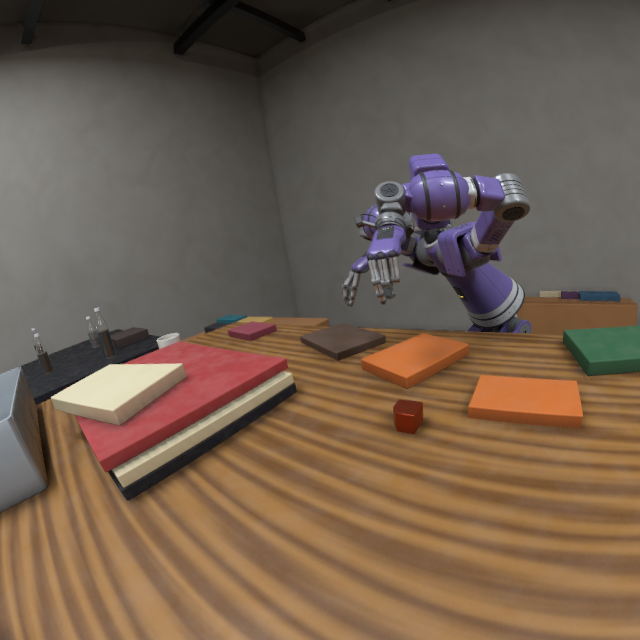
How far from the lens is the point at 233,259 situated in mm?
3474

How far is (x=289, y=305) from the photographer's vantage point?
4.24 metres

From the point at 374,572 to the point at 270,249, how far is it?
3931 millimetres

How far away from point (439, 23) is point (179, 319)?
4164 millimetres

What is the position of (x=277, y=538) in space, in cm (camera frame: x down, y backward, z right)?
(25.9, -30.5, -5.0)

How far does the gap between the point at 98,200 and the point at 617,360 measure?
3.35 metres

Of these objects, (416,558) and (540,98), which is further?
(540,98)

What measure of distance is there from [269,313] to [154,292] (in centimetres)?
156.7

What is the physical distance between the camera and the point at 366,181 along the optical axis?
318.5 centimetres

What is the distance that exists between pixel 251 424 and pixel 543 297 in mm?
2924

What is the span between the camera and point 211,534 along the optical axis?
0.31 m

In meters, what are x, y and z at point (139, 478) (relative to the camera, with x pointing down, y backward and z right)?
(0.248, -0.388, -0.282)

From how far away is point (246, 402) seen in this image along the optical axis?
56.8cm

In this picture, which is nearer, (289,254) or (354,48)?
(354,48)

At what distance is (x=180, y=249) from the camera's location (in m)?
2.92

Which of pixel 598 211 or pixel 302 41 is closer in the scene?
pixel 598 211

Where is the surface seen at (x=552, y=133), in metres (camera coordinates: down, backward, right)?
(-1.670, -1.888, 2.082)

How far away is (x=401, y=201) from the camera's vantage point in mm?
619

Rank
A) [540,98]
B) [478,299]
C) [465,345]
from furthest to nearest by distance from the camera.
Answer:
[540,98] → [478,299] → [465,345]

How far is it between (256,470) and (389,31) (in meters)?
4.00

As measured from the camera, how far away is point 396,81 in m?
2.56

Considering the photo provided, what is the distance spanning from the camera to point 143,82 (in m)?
2.28

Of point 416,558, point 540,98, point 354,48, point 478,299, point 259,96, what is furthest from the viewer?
point 259,96
